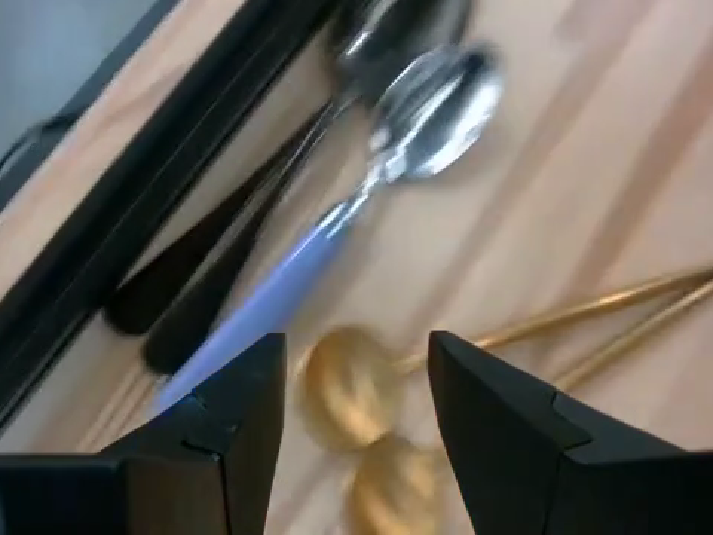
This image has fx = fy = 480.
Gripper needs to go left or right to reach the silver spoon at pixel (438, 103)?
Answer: Going by the photo, right.
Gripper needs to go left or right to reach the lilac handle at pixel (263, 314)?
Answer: Going by the photo, left.
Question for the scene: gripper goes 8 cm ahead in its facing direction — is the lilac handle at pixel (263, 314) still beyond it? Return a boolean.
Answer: False
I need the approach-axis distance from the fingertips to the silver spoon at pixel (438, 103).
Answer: I'd say 7.7 cm.
